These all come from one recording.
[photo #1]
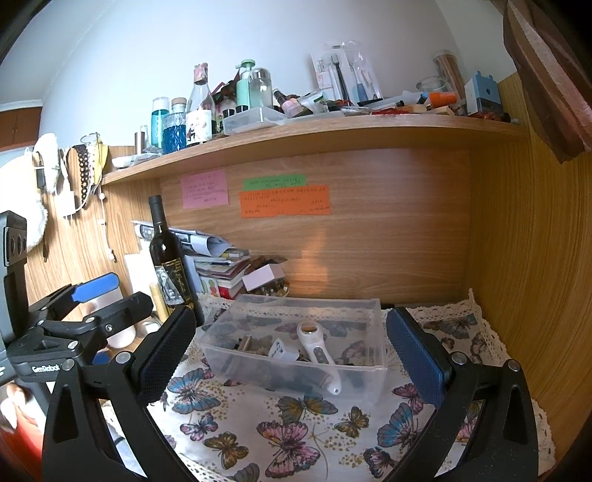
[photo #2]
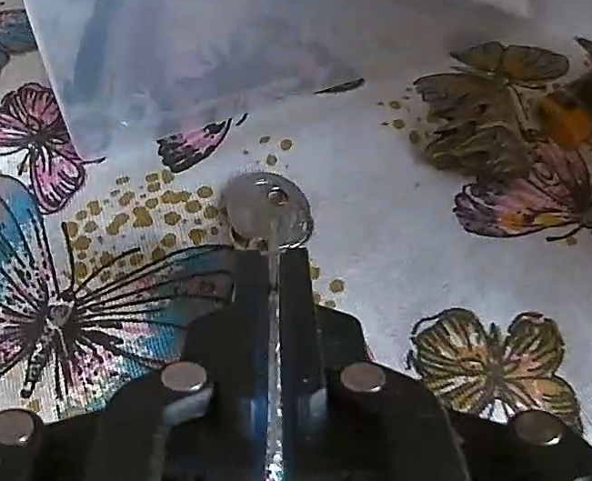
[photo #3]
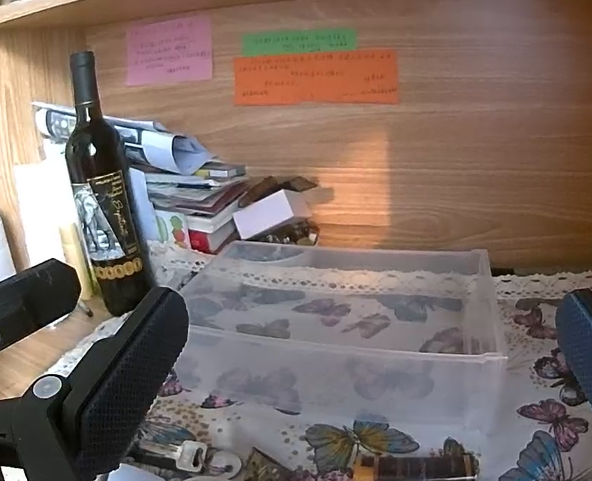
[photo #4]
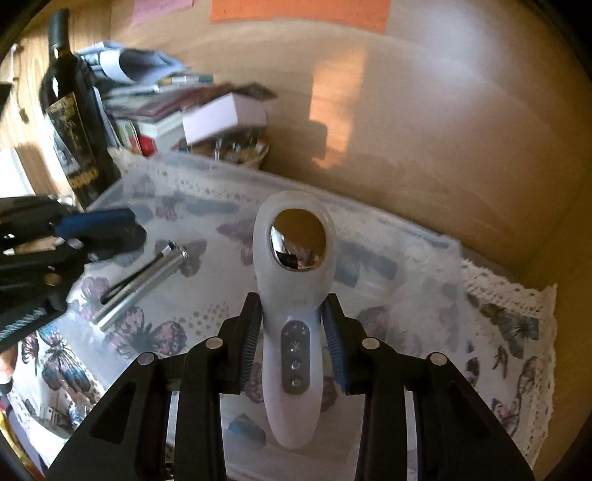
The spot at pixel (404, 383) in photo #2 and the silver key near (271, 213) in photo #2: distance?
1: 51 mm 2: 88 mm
2
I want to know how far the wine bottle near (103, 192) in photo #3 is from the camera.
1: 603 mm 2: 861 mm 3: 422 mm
3
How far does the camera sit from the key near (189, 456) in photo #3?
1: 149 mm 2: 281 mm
2
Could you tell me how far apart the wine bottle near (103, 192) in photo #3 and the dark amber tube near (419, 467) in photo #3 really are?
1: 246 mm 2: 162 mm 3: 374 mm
3
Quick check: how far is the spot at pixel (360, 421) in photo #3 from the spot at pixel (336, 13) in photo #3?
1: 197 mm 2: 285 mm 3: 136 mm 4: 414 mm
4
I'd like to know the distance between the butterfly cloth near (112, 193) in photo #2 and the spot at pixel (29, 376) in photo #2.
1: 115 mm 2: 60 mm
2
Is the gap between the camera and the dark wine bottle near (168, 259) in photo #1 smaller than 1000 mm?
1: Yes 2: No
1
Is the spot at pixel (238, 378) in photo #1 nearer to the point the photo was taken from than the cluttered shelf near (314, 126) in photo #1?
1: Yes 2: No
2
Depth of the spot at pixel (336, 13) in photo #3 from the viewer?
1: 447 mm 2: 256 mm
1
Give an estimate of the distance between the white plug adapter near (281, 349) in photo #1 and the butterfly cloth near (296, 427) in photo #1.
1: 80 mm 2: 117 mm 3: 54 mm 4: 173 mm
2
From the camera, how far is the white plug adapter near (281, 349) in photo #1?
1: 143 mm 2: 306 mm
2
